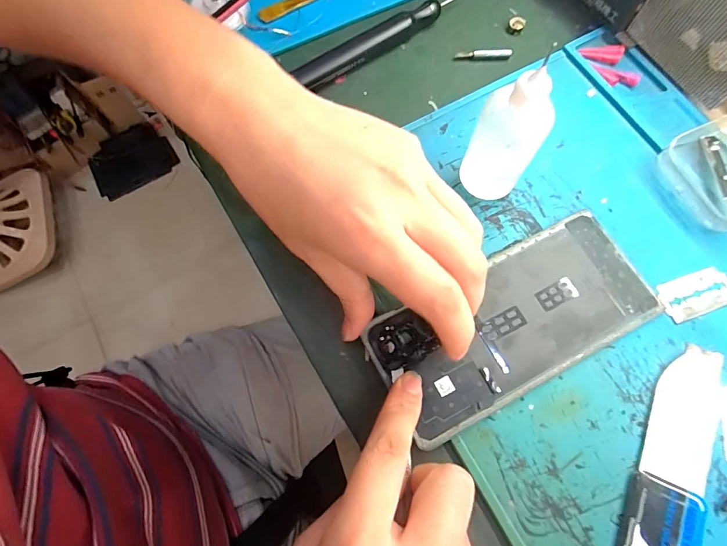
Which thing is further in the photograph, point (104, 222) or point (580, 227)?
point (104, 222)

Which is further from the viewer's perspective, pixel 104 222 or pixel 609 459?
pixel 104 222

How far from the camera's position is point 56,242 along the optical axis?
3.496 ft

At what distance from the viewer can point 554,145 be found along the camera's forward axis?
0.259 m

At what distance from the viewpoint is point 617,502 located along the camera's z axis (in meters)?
0.194

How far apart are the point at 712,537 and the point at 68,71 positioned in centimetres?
159.9

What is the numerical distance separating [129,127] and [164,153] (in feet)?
0.381

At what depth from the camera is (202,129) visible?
17.9 centimetres

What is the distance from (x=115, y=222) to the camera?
44.03 inches

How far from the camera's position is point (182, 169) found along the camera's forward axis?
1.144m

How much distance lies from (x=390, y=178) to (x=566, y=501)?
178 mm

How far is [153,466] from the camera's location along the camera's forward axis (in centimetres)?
31.5

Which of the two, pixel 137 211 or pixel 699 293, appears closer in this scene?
pixel 699 293

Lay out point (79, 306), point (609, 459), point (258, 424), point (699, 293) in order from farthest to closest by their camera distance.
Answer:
point (79, 306), point (258, 424), point (699, 293), point (609, 459)

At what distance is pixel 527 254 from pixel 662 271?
7.7cm

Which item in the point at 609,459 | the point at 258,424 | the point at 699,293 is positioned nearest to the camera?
the point at 609,459

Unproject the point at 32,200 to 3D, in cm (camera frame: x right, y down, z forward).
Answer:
(-83.3, -18.2, 100.1)

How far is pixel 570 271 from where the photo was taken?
23.1cm

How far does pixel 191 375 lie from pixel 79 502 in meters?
0.174

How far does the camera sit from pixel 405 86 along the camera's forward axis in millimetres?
288

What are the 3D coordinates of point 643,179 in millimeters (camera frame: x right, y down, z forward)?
(176, -59, 250)

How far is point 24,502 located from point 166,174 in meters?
1.053

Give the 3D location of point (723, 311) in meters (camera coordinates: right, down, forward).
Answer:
(0.200, 0.021, 0.221)
